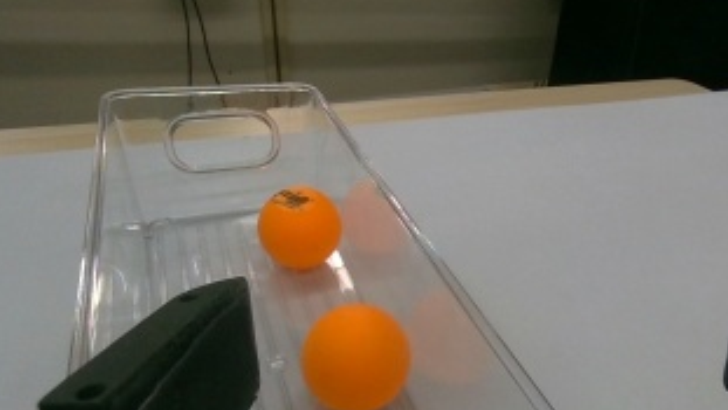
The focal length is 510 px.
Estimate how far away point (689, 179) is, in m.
0.403
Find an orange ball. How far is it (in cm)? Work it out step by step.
Position in the image: (354, 347)
Endpoints: (303, 359), (408, 359)
Apparent size = 408 - 303 = 105 px
True size ≈ 3.8 cm
Depth = focal length × true size / apparent size = 510 × 3.8 / 105 = 18.5 cm
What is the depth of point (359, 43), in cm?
149.9
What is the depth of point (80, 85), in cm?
122.0
